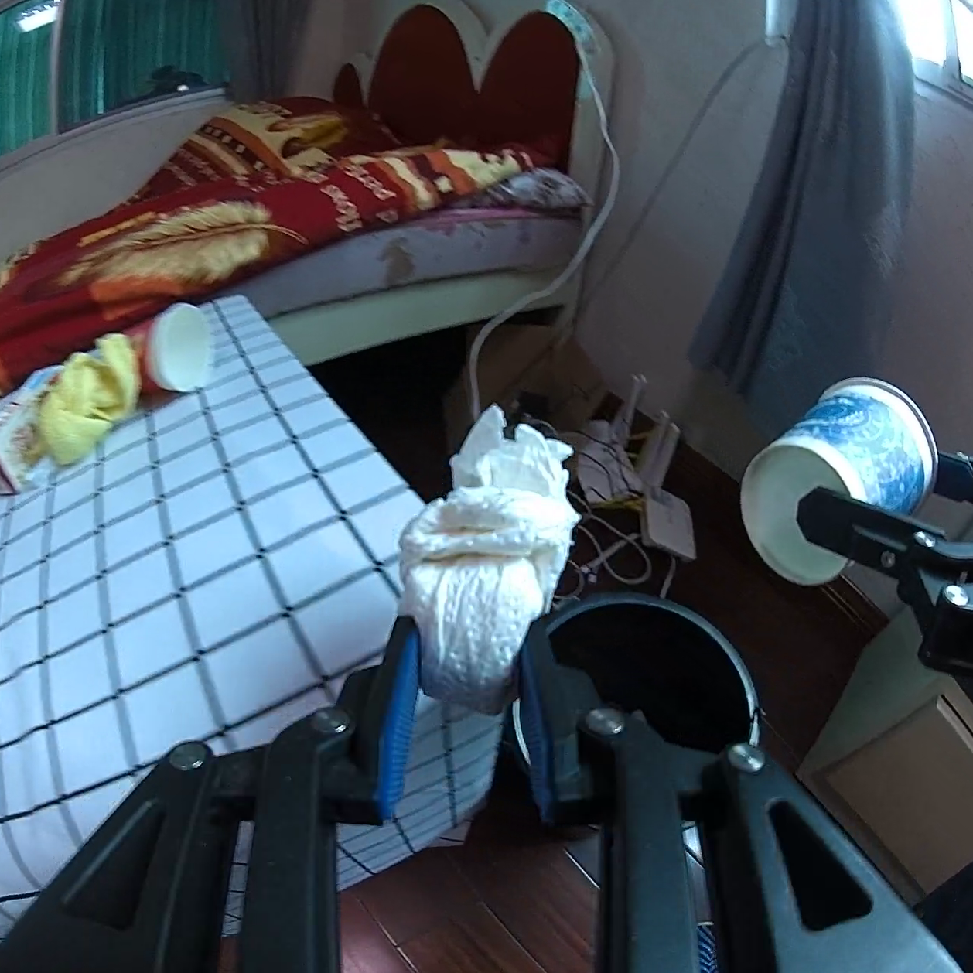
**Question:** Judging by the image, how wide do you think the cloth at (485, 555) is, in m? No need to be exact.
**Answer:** Roughly 0.04m.

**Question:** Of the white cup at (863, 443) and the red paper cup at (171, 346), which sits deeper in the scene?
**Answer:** The red paper cup.

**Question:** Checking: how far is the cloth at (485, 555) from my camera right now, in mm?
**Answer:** 118mm from the camera.

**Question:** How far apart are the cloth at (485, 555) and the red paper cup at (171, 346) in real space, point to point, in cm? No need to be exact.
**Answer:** 31cm

